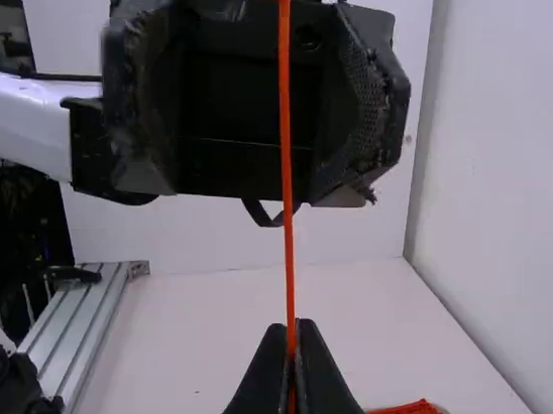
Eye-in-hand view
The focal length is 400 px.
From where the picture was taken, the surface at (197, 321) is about 77.2 cm away.
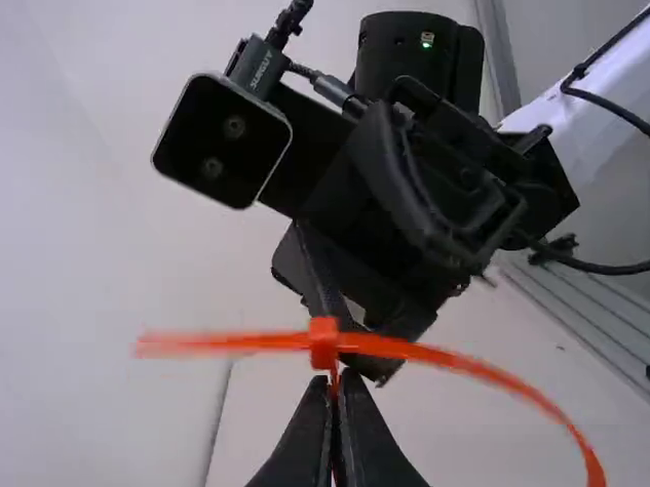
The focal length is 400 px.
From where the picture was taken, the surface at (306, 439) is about 6.3 cm away.
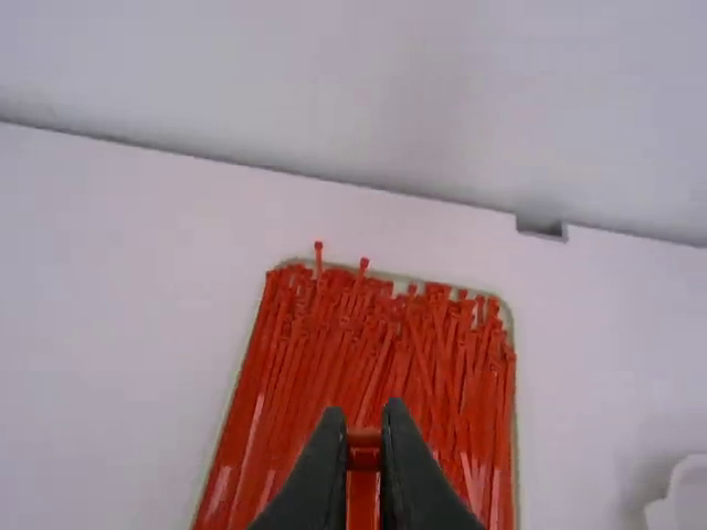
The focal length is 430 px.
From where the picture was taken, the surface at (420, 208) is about 54.0 cm away.
